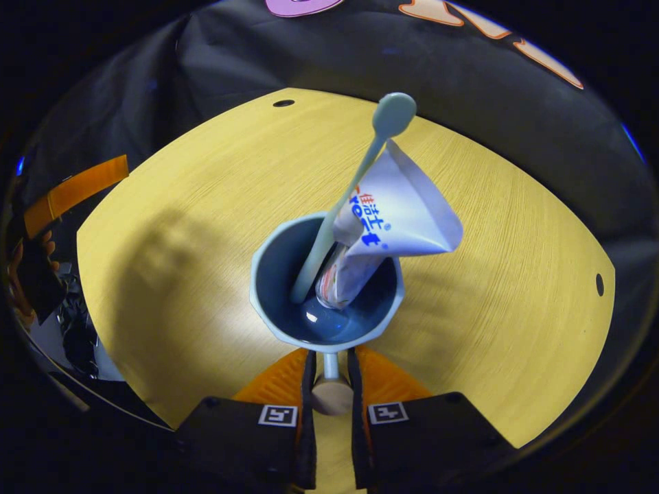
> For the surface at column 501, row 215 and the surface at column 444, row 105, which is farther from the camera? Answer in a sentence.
Between the surface at column 501, row 215 and the surface at column 444, row 105, the more distant from the lens is the surface at column 444, row 105.
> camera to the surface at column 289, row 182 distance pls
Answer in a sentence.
The surface at column 289, row 182 is at a depth of 12.9 inches.
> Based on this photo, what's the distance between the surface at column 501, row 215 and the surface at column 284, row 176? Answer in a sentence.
The distance from the surface at column 501, row 215 to the surface at column 284, row 176 is 14.6 inches.
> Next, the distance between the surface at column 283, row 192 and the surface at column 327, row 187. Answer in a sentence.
The vector from the surface at column 283, row 192 to the surface at column 327, row 187 has a length of 2.6 inches.
